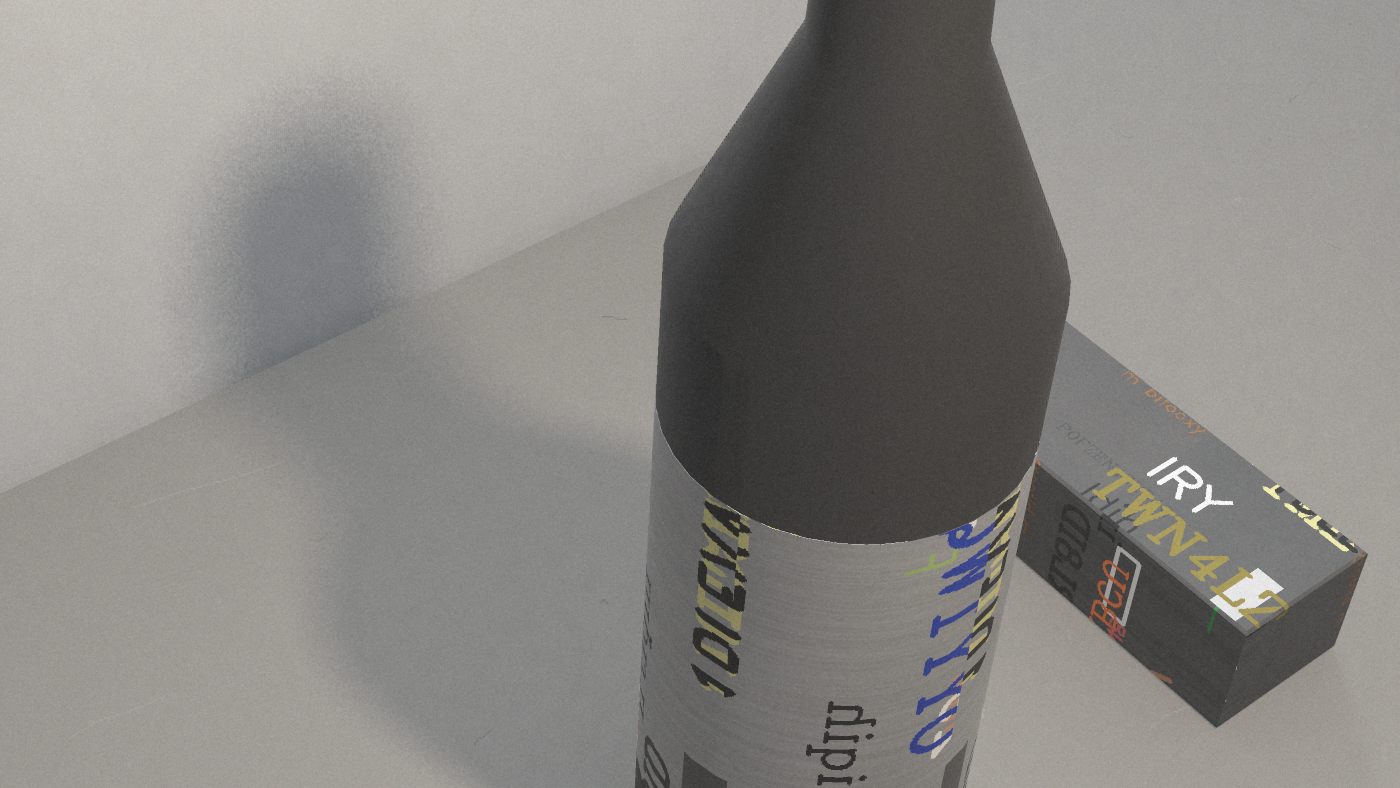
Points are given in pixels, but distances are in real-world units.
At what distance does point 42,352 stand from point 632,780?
19.3 cm

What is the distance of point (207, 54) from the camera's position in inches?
23.38

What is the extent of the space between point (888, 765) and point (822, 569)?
65 millimetres

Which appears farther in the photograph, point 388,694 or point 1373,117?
point 1373,117

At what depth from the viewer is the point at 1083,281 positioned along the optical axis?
28.45 inches

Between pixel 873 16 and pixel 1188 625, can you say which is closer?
pixel 873 16

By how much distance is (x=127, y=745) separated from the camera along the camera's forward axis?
0.577m

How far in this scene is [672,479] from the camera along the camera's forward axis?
17.80 inches

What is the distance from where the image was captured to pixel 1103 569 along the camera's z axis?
608 mm

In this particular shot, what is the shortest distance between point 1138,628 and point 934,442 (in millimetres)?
209

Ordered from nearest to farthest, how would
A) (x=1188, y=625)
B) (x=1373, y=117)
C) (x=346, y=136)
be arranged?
(x=1188, y=625) → (x=346, y=136) → (x=1373, y=117)

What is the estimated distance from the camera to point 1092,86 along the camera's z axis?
797 millimetres

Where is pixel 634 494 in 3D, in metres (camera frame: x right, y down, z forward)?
(-0.018, 0.028, 0.647)

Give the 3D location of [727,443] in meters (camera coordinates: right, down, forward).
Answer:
(0.005, 0.009, 0.429)

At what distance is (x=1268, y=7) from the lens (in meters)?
0.837

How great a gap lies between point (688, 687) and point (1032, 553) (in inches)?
6.89

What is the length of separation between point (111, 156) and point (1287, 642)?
12.69 inches

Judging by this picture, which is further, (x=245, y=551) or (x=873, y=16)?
(x=245, y=551)

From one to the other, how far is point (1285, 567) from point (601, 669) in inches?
6.89

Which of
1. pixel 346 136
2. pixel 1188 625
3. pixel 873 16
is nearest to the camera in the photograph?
pixel 873 16

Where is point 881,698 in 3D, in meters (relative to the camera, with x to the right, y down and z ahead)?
(0.036, 0.061, 0.466)

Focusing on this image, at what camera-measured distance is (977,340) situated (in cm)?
40.9

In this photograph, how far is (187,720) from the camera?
583 millimetres
